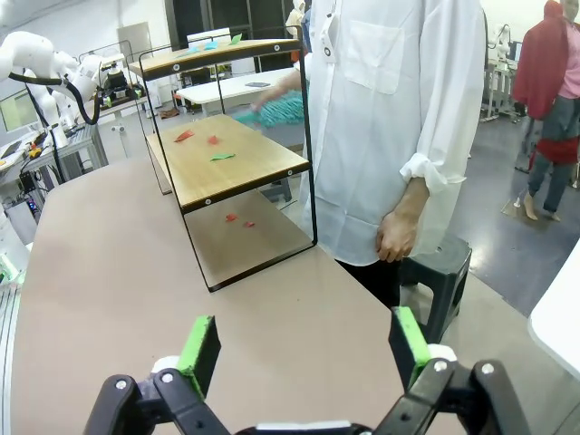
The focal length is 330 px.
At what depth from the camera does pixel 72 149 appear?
6.300 feet

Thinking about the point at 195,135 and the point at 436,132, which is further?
the point at 195,135

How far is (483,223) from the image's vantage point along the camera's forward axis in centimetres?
174.2

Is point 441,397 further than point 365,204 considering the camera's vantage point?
No

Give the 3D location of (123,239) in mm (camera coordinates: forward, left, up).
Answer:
(651, 366, -30)

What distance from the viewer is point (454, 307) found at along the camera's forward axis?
114.9 centimetres

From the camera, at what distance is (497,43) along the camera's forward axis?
9.882 feet

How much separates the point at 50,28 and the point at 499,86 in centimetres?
684.6

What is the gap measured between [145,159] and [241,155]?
2.155 feet

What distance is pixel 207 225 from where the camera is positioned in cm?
66.4

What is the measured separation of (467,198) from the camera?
1.983 meters

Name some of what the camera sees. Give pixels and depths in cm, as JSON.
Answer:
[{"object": "shelf", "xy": [227, 159], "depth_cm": 52.8}, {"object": "stool", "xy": [435, 263], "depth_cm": 106.8}]

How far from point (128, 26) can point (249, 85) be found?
457.0 cm

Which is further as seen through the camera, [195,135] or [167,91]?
[167,91]

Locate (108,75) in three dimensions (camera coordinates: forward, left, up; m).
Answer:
(0.867, 0.593, 0.489)

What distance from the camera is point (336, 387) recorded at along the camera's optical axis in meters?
0.355

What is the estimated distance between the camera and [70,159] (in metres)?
2.100

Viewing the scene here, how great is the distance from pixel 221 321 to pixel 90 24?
610.3cm
